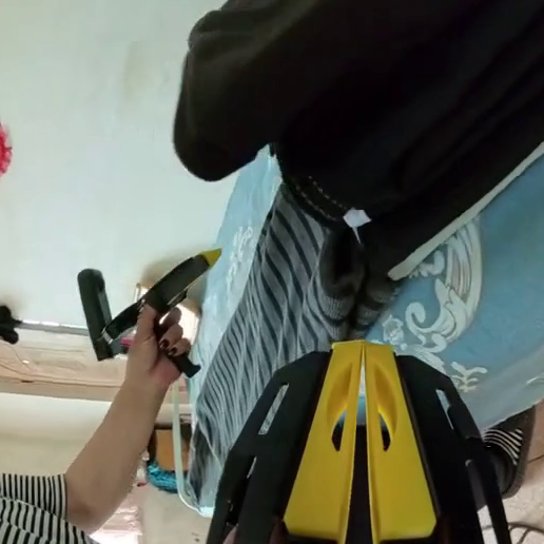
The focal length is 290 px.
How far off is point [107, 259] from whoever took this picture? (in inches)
Around 44.9 inches.

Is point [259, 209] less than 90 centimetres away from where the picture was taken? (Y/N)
Y.

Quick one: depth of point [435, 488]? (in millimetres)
Around 47 millimetres.

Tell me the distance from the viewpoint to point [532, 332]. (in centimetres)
Around 13.3 centimetres.

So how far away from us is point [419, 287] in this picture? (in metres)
Around 0.181 metres.

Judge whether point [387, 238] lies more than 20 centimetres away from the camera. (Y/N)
N.

